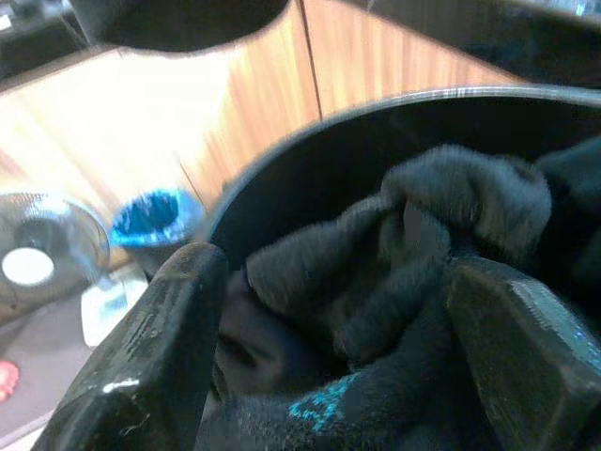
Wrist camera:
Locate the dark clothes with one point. [394, 272]
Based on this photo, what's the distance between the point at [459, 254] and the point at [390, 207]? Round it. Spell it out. Three centimetres.
